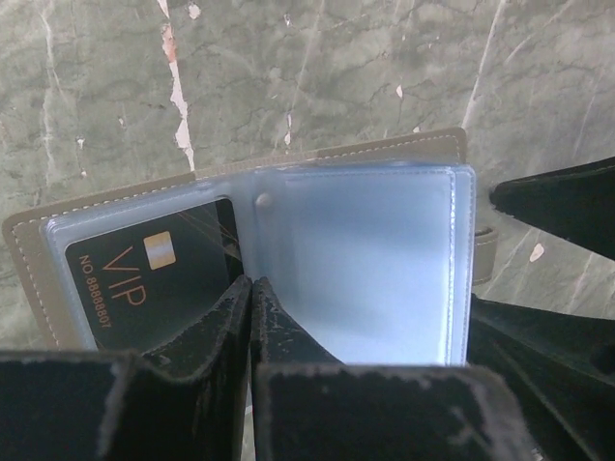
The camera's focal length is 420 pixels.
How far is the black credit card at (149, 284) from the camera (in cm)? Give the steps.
Real span ≈ 5.3 cm
Edges: (82, 304), (240, 258)
Span in pixels = √((240 - 82)² + (304 - 258)²) = 165 px
Depth = focal length × real span / span in pixels = 420 × 5.3 / 165 = 13.5 cm
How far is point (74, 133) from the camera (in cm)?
12.3
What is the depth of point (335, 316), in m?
0.151
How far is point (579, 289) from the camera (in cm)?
24.2
